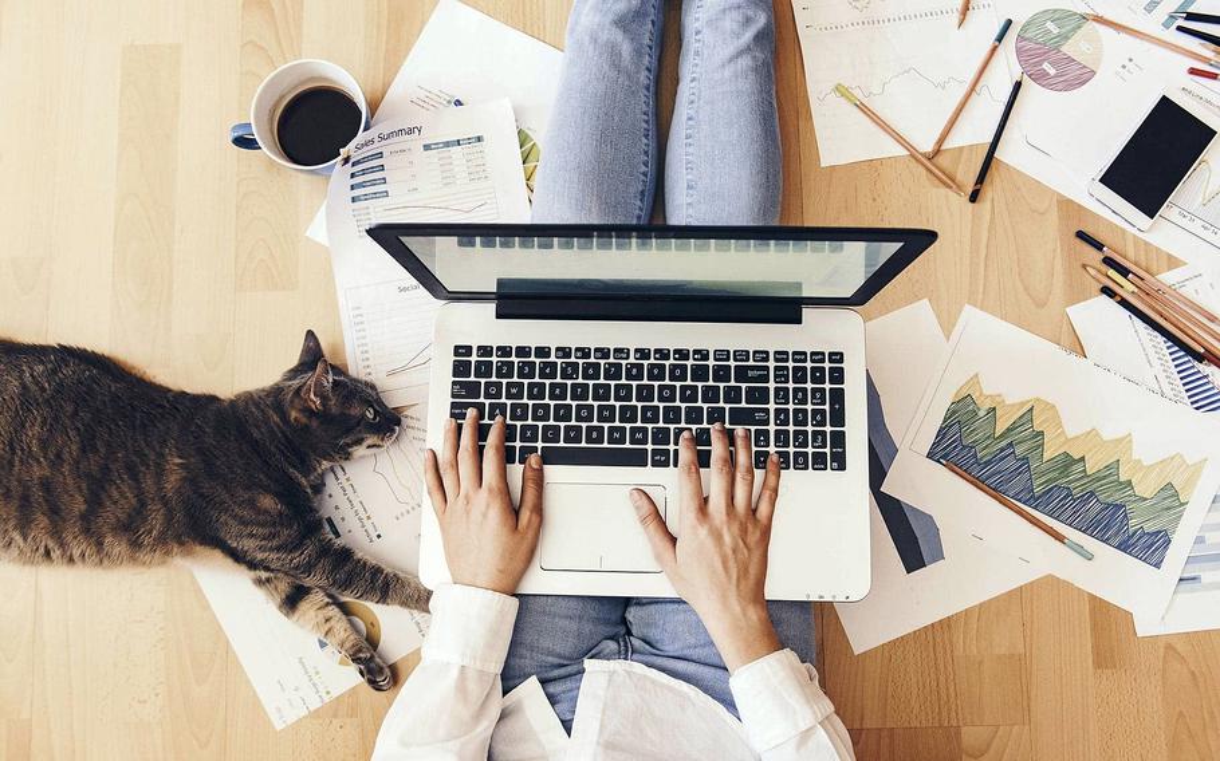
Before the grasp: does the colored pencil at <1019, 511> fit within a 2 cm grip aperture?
yes
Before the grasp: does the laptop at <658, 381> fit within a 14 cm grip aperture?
no
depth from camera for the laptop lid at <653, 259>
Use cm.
71 cm, roughly.
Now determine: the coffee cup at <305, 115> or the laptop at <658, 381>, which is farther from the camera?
The coffee cup is more distant.
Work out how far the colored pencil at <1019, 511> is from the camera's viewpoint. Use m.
0.90 m or so.
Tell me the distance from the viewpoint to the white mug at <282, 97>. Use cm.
About 94 cm from the camera.
